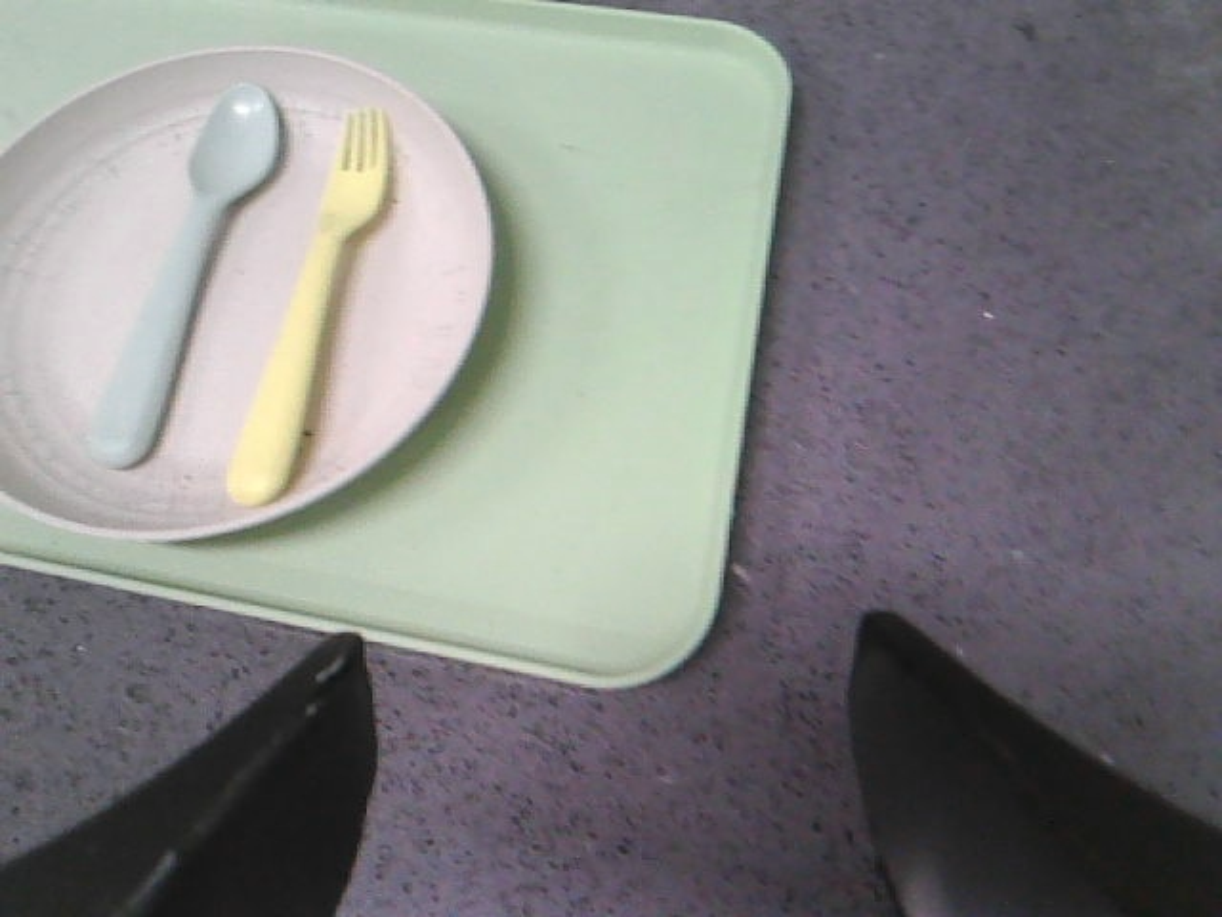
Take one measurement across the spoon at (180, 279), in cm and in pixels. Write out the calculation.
Physical span ≈ 15.7 cm
Opposite edges: (101, 463), (263, 90)
Span in pixels = √((263 - 101)² + (463 - 90)²) = 407 px
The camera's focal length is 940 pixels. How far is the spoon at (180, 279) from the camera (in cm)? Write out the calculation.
Depth = focal length × physical span / span in pixels = 940 × 15.7 / 407 = 36.3 cm
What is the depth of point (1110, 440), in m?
0.31
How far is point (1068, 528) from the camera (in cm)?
30.2
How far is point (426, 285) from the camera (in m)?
0.35
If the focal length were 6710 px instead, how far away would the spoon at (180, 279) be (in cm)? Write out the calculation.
Depth = focal length × physical span / span in pixels = 6710 × 15.7 / 407 = 258.8 cm
